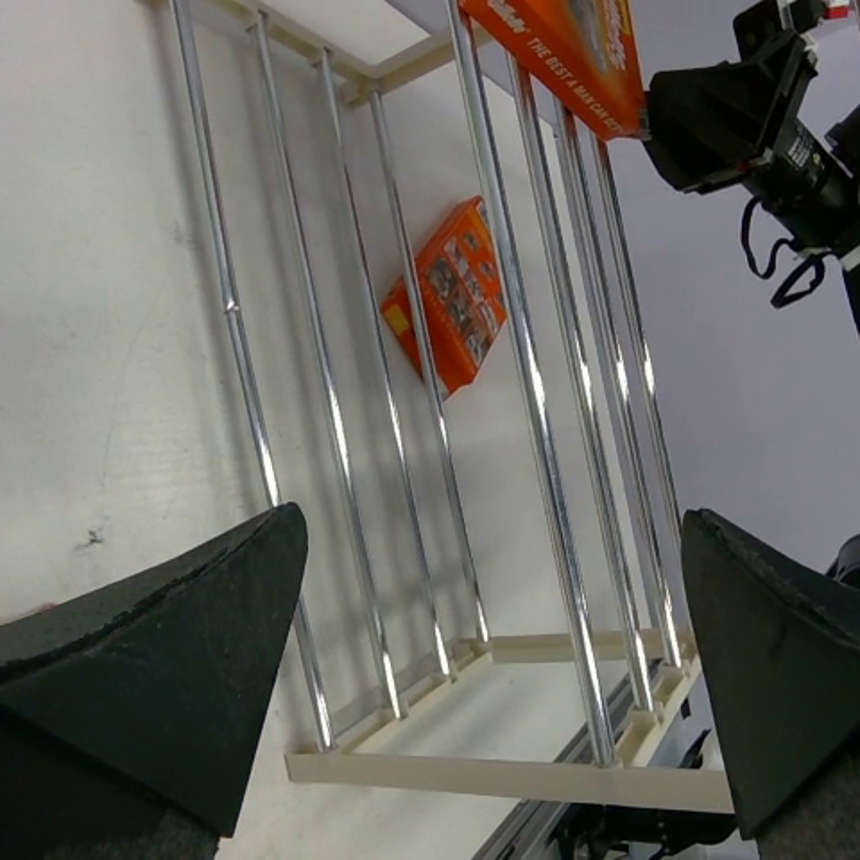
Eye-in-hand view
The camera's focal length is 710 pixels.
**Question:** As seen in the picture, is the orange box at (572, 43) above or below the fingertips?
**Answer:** Above

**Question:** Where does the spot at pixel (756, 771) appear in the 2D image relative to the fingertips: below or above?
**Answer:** Below

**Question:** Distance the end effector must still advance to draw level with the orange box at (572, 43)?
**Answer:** 0.275 metres

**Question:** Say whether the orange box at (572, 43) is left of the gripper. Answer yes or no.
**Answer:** No

